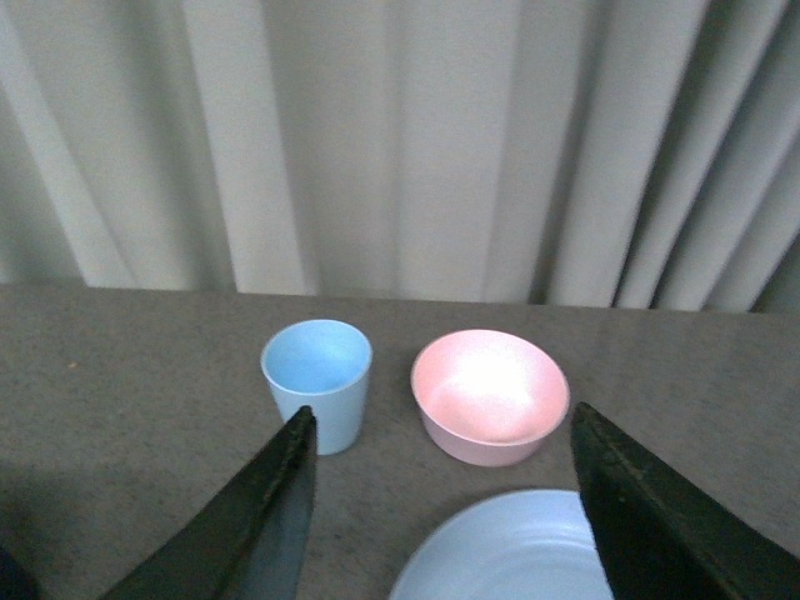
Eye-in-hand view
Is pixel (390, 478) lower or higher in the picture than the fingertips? lower
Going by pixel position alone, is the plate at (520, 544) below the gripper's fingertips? yes
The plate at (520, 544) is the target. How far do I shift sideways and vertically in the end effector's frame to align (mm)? right: 67, then down: 215
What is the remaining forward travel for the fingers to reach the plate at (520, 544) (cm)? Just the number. 11.8
